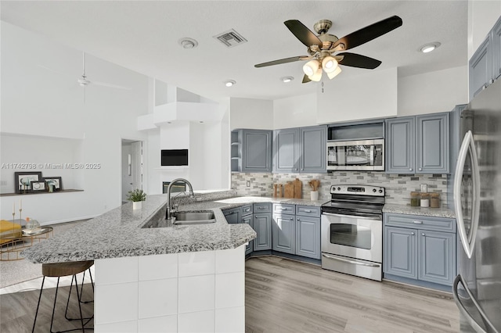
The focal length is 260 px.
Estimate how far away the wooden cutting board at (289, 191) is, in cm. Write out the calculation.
Edges: (289, 182), (288, 198)
Real size ≈ 28.8 cm
Apparent size = sqrt((289 - 288)^2 + (198 - 182)^2) = 16 px
Distance from the camera = focal length * real size / apparent size = 260 * 28.8 / 16 = 468.0 cm
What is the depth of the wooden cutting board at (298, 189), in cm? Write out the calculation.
Edges: (297, 178), (297, 198)
Real size ≈ 36.0 cm
Apparent size = 198 - 178 = 20 px
Distance from the camera = focal length * real size / apparent size = 260 * 36.0 / 20 = 468.0 cm
